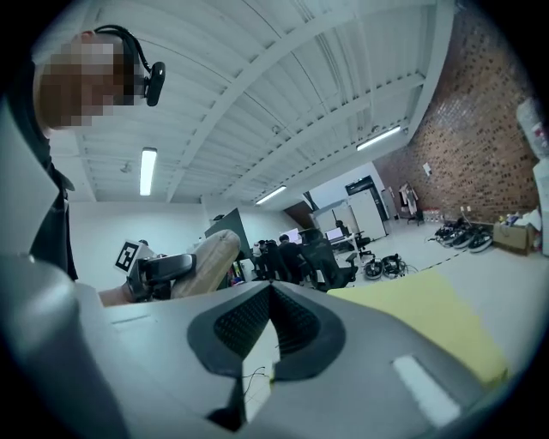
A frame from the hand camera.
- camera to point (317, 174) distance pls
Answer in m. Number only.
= 3.97
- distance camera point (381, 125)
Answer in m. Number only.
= 2.26
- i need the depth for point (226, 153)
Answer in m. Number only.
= 2.21
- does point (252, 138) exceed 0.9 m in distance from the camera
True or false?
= True
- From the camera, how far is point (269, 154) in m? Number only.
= 2.62
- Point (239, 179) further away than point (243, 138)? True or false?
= True
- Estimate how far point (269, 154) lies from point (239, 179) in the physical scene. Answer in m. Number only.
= 1.05
